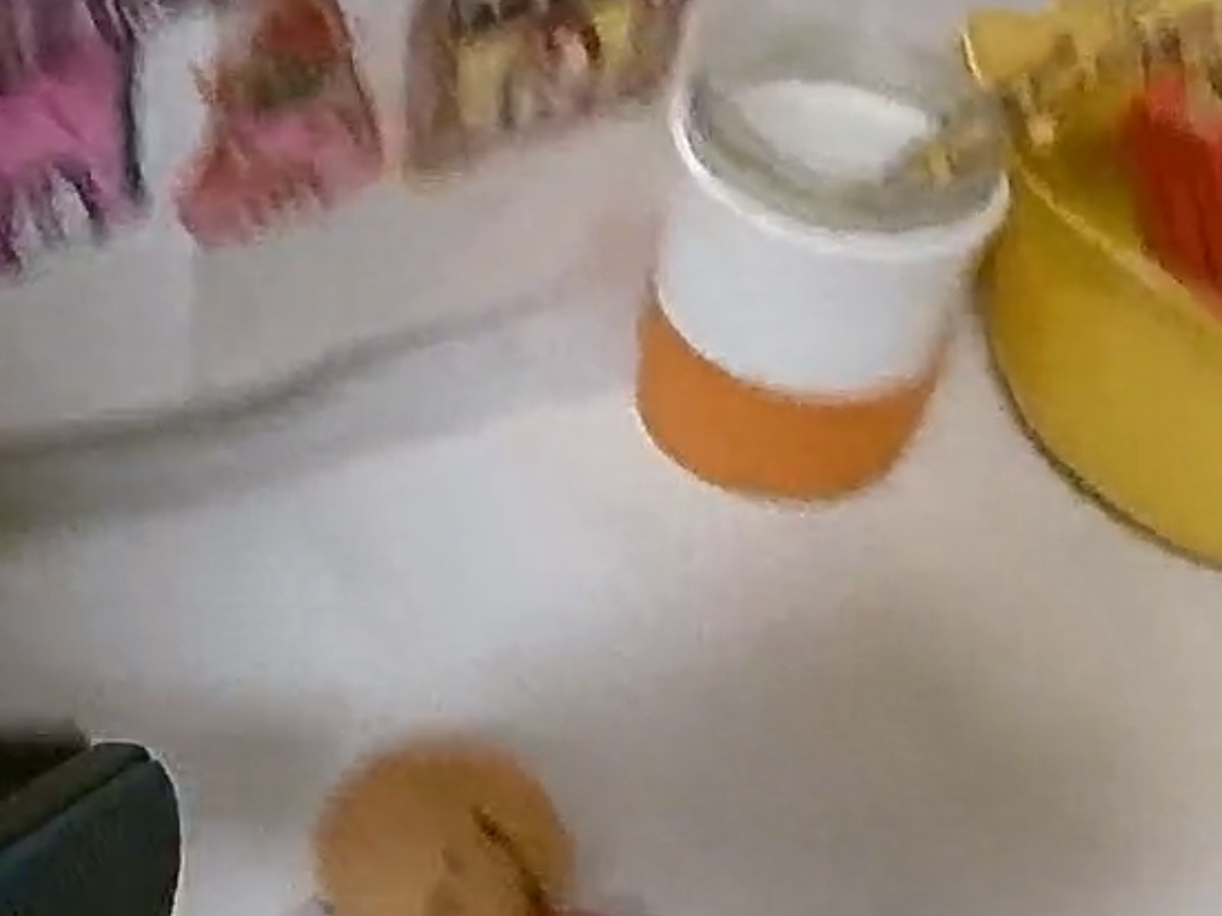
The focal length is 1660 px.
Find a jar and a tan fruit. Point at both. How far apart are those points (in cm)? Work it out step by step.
Jar: pixel (795, 316), depth: about 39.4 cm
Tan fruit: pixel (442, 848), depth: about 29.1 cm
Difference in the image plane: about 12.1 cm
Depth difference = 39.4 - 29.1 = 10.3 cm
Total distance = sqrt(difference in the image plane^2 + depth difference^2) = sqrt(12.1^2 + 10.3^2) = 15.9 cm
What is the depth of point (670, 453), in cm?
44.0
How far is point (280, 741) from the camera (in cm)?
34.5
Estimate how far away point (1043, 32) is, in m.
0.475
